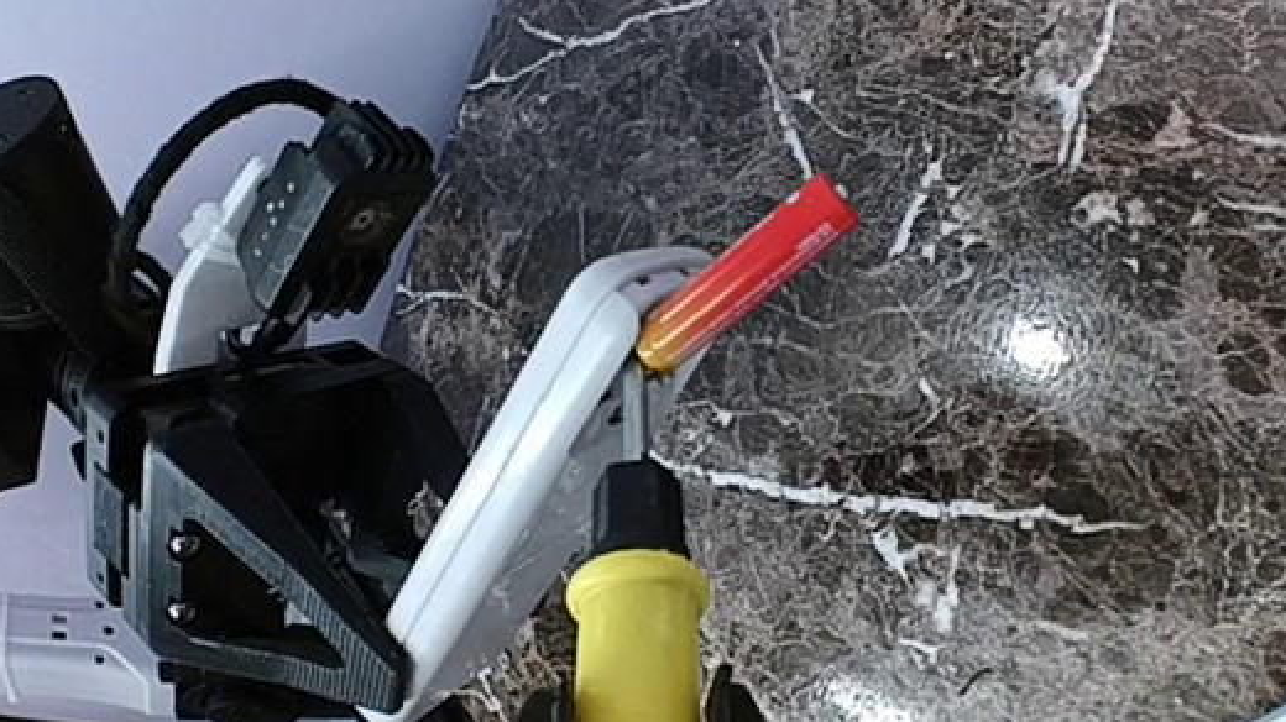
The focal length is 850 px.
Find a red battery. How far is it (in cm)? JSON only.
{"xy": [804, 228], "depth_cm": 12.6}
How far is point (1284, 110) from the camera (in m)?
0.20
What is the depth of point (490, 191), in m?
0.55
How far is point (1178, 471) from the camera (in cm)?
20.1
